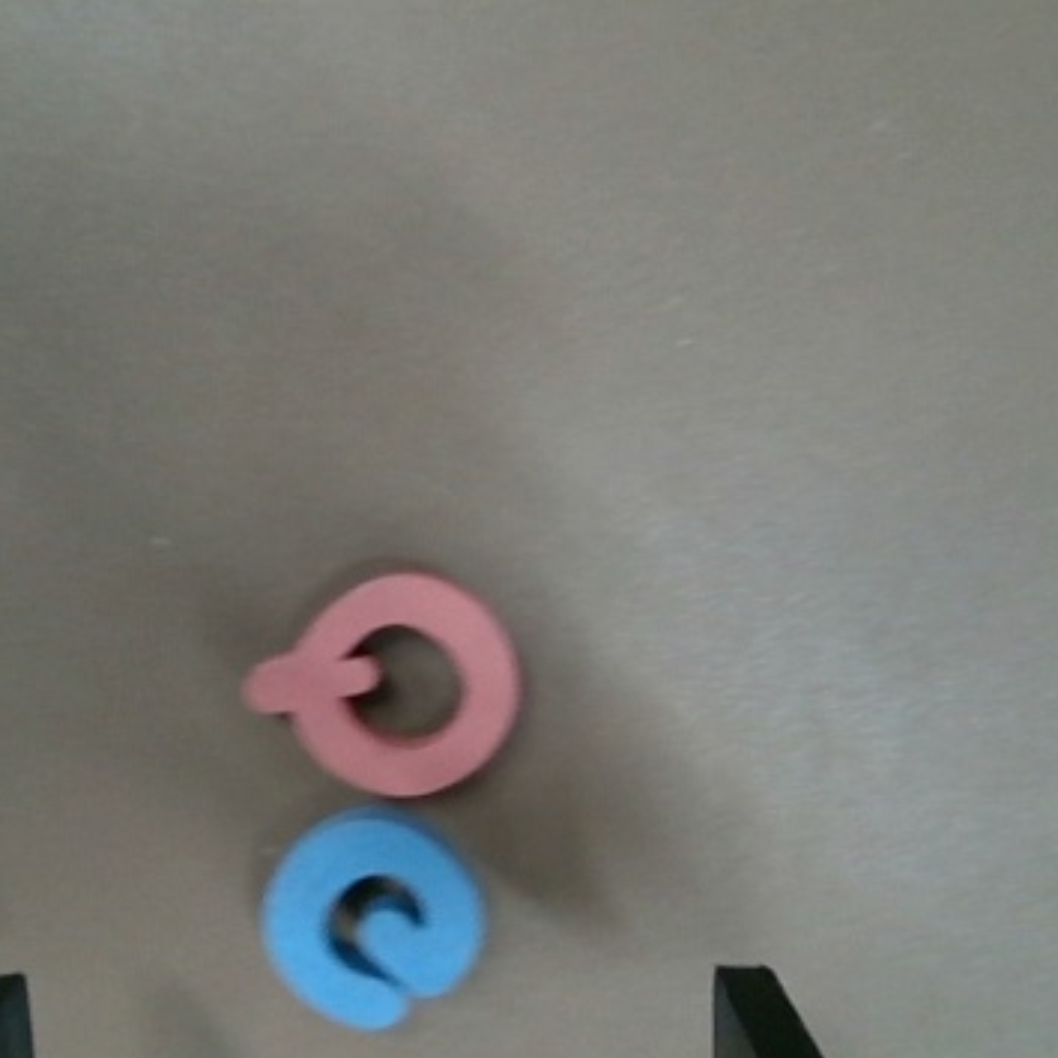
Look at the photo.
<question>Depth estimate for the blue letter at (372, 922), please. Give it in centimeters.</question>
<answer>17.2 centimeters</answer>
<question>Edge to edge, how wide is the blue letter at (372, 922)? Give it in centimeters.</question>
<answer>3.2 centimeters</answer>
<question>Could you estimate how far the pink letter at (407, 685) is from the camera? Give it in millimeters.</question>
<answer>175 millimeters</answer>
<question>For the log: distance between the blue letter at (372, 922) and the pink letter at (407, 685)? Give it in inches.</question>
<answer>1.4 inches</answer>
